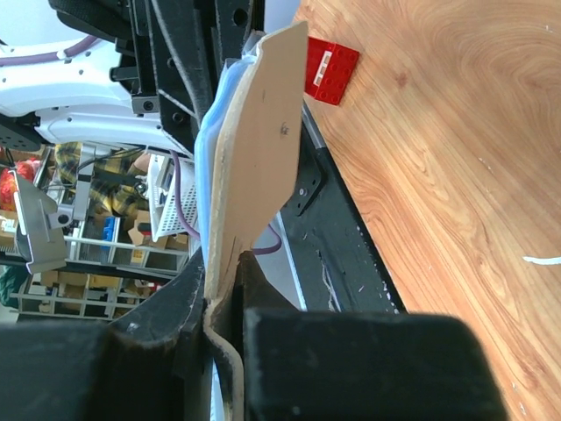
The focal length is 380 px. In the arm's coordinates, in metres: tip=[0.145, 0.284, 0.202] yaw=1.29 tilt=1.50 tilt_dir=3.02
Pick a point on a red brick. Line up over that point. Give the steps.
Red brick: pixel (331, 71)
Where the gripper would land: (535, 305)
Error right in the picture ~ -0.100 m
Error up in the picture ~ 0.290 m
Picture right, in the arm's axes = (cos(yaw), sin(yaw)) = (cos(1.29), sin(1.29)) = (0.277, 0.961)
Picture up, in the arm's axes = (-sin(yaw), cos(yaw)) = (-0.961, 0.277)
Move = error right * picture right + error up * picture up = -0.100 * (0.277, 0.961) + 0.290 * (-0.961, 0.277) = (-0.306, -0.016) m
New position = tip + move = (0.145, 0.284) + (-0.306, -0.016) = (-0.161, 0.268) m
Length of the move = sqrt((-0.306)**2 + (-0.016)**2) = 0.306 m
Already lined up (within 0.02 m)? 0.306 >= 0.02, so no
